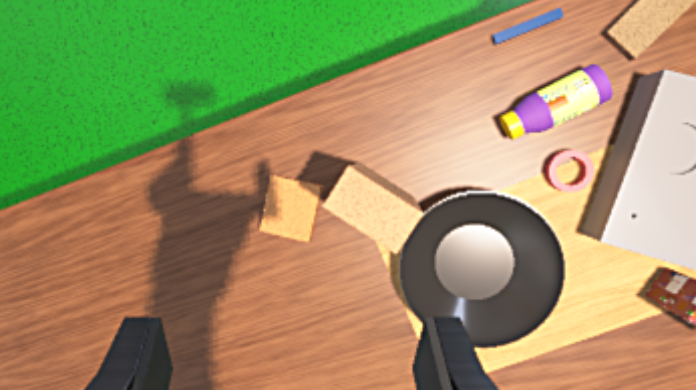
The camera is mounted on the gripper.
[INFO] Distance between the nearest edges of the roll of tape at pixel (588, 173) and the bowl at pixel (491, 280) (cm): 4.4cm
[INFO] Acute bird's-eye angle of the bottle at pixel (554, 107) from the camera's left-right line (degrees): 27°
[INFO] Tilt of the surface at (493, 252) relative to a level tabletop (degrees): 0°
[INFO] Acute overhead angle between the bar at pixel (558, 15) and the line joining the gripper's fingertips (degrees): 22°
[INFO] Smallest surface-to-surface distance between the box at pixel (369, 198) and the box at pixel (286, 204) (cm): 2.4cm
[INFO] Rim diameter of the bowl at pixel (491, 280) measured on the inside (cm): 17.7cm
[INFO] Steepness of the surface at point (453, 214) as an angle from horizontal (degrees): 43°
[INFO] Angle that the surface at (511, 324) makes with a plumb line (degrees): 42°
